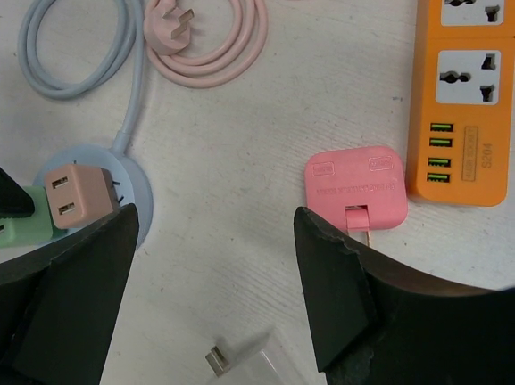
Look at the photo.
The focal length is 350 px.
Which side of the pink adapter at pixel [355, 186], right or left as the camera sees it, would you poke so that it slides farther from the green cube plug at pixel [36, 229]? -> left
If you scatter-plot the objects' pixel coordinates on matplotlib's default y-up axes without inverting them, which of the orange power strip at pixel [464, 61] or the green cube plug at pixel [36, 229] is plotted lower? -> the orange power strip
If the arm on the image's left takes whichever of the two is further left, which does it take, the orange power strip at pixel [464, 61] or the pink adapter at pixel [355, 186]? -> the pink adapter
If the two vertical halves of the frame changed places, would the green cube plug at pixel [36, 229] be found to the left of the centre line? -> no
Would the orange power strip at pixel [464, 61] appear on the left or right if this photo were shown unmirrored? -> right
